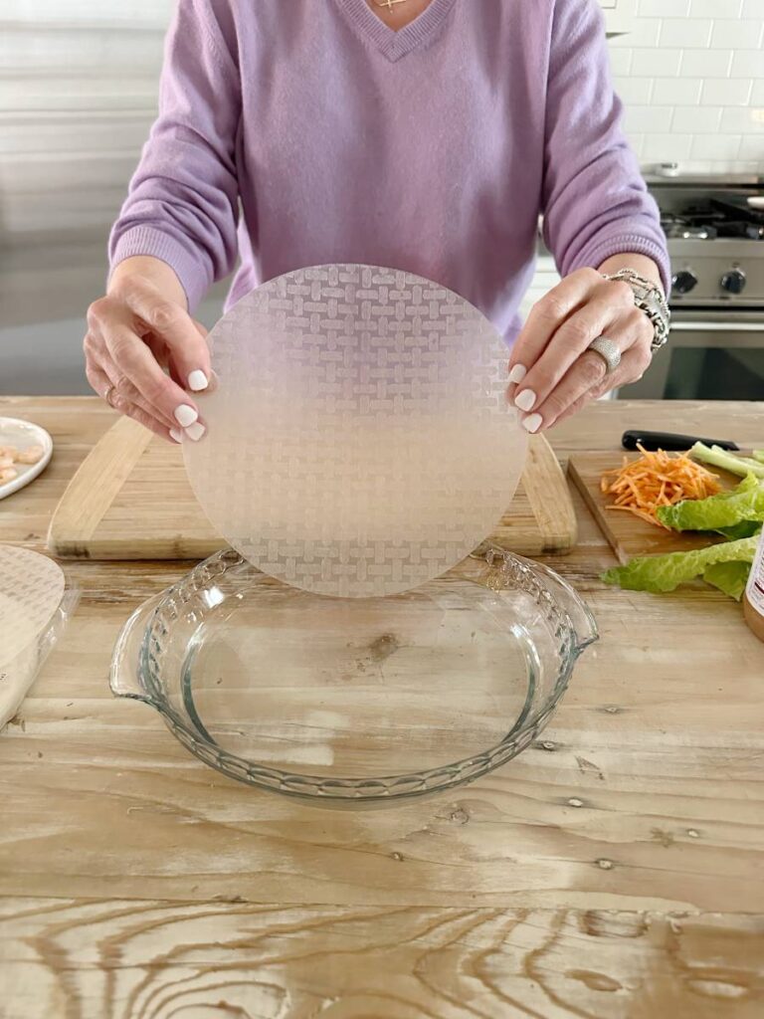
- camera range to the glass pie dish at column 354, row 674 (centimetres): 63.5
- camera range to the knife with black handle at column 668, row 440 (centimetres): 87.7
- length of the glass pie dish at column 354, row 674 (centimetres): 26.3
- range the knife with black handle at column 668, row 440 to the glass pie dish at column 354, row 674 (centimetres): 37.5
